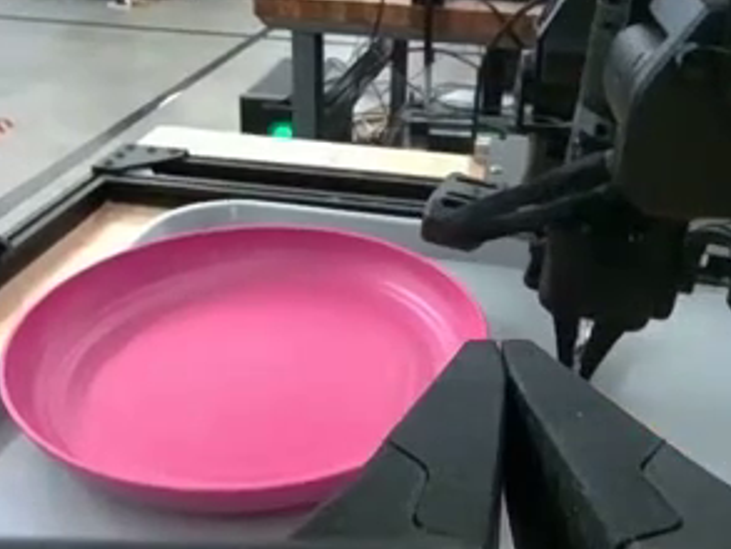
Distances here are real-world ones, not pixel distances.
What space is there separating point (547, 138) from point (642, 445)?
1.772ft

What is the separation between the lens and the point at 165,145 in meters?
0.74

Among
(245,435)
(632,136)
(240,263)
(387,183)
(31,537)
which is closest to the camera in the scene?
(632,136)

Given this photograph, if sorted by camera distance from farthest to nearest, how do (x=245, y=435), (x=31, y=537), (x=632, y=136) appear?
(x=245, y=435) > (x=31, y=537) > (x=632, y=136)

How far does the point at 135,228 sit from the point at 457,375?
572 mm

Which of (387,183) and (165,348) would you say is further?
(387,183)

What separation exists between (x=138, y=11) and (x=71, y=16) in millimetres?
402

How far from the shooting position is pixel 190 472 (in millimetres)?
392

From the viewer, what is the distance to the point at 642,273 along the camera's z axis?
327mm

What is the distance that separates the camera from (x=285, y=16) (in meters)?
1.64

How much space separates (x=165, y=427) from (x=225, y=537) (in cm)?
8.0

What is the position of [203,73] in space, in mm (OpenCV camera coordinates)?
(-801, -1005, 4068)

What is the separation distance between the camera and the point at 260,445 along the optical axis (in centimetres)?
40.9

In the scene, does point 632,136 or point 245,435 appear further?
point 245,435

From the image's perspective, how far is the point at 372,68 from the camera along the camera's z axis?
7.522ft

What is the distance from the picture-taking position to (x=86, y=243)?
0.61 metres

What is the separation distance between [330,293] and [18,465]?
20.7 centimetres

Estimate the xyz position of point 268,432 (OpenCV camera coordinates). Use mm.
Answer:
(-48, 79, 416)

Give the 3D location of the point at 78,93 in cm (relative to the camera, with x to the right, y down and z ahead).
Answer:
(-130.6, -83.2, 377.7)

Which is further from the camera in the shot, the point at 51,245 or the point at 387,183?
the point at 387,183

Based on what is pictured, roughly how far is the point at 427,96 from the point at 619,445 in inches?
99.16

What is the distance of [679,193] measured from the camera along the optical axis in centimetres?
28.1

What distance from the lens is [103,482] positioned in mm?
356
